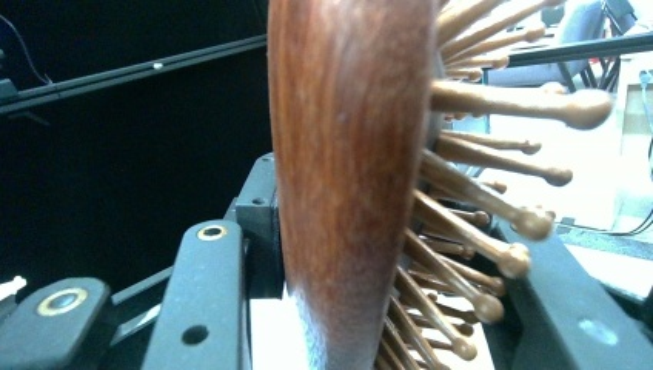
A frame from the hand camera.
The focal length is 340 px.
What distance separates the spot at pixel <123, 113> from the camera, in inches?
Maybe 40.8 inches.
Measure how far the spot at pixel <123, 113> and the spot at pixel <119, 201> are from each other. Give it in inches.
Just about 11.3 inches.
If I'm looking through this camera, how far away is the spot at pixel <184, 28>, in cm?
I'd say 109.5 centimeters.
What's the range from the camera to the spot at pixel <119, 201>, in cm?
Looks like 109.1 centimeters.
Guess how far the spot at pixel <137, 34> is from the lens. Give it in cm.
Estimated at 101.4 centimeters.
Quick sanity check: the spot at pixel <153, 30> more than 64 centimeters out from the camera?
Yes.
